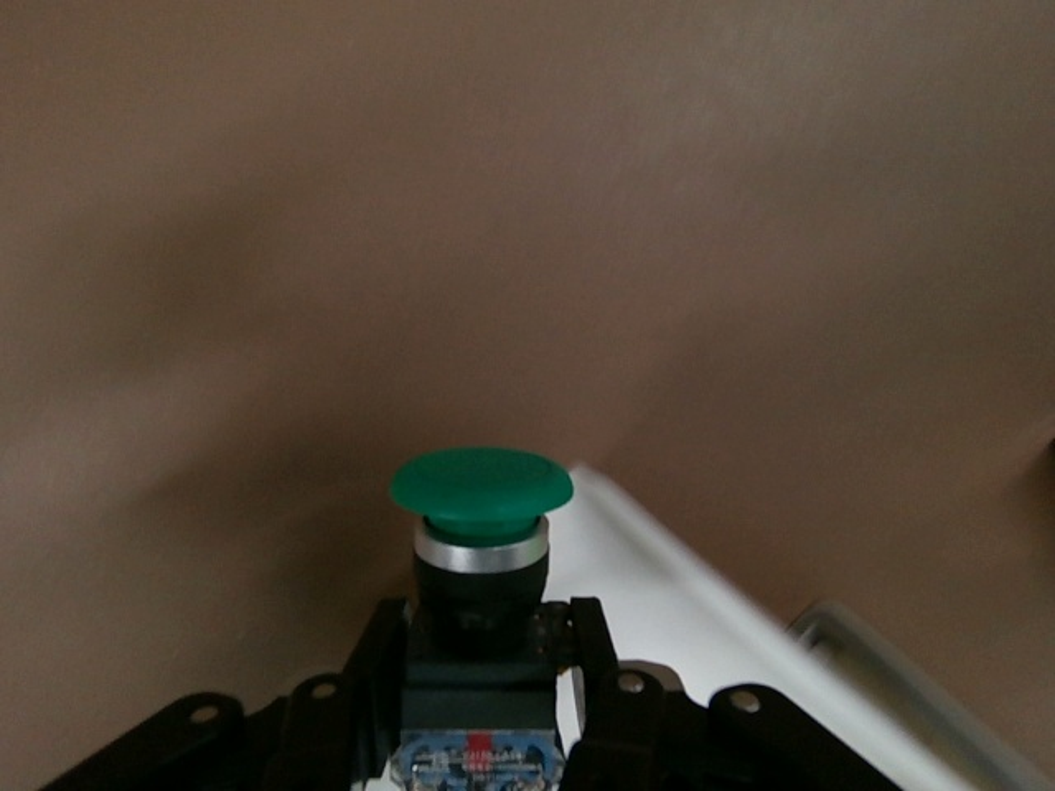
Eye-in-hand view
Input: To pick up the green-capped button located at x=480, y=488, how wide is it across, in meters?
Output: About 0.04 m.
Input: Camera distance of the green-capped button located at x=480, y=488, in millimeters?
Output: About 128 mm.
